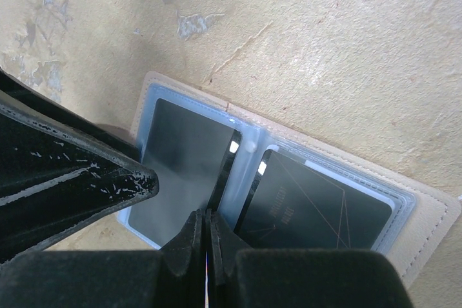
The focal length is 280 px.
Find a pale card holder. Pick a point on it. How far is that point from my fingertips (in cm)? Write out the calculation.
Where the fingertips would meet: at (206, 225), depth ≈ 14.6 cm
Pale card holder: at (299, 195), depth ≈ 12.7 cm
Forward = object depth - fingertip depth = 12.7 - 14.6 = -1.9 cm
Right of the fingertips ≈ 4.3 cm
Down from the fingertips ≈ -1.8 cm
Total distance = √(forward² + right² + down²) = √((-1.9)² + 4.3² + (-1.8)²) = 5.0 cm
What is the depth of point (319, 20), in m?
0.119
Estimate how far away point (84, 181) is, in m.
0.118
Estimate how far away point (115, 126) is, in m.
0.192
